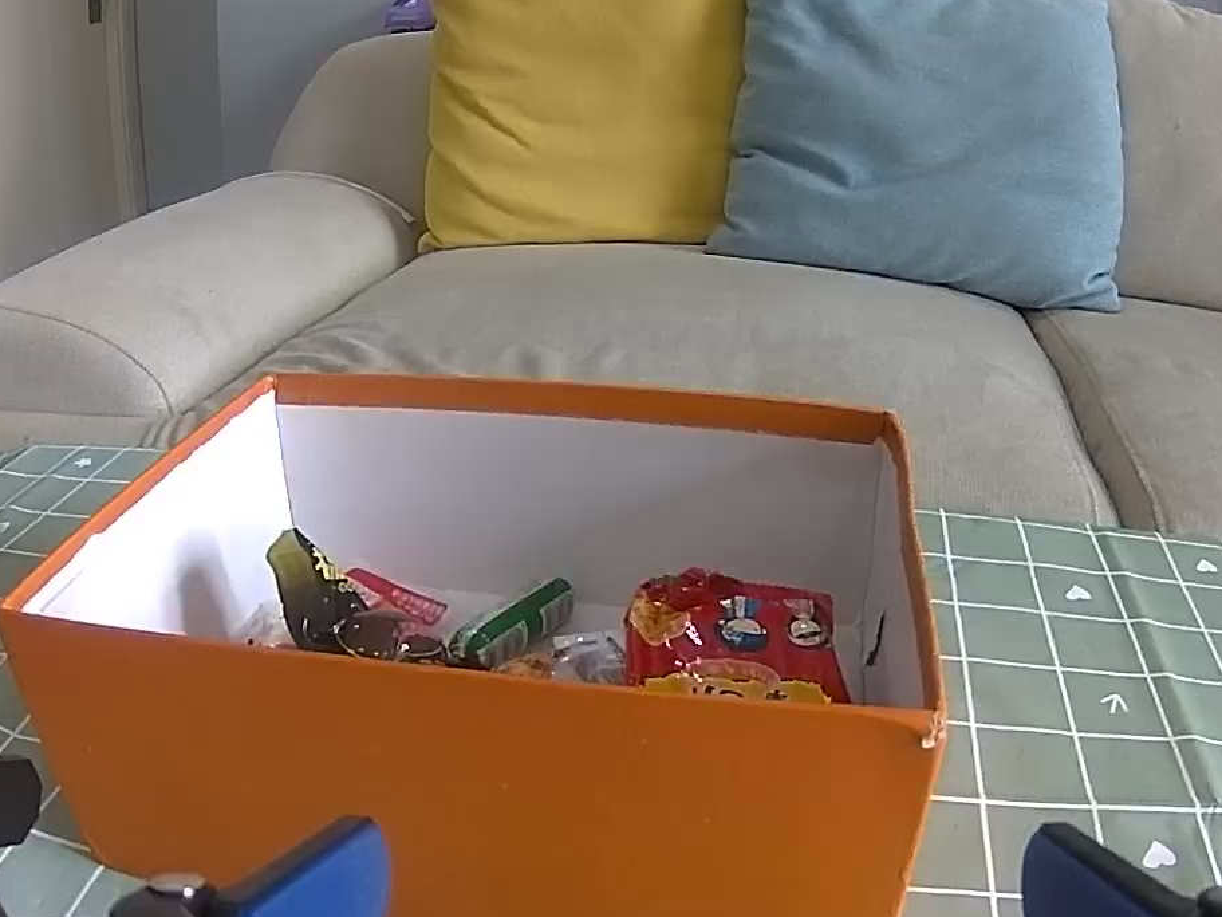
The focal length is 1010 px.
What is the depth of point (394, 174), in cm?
118.7
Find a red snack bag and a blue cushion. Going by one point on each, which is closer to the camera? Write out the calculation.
Red snack bag: at (720, 634), depth ≈ 36.0 cm
Blue cushion: at (927, 119), depth ≈ 96.1 cm
Comparison: 36.0 < 96.1
Closer to the camera: red snack bag
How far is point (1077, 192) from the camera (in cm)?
95.5
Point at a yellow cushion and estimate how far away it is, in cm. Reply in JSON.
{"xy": [586, 66], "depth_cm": 103.6}
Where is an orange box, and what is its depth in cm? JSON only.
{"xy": [607, 827], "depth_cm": 27.1}
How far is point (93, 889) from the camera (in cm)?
31.1
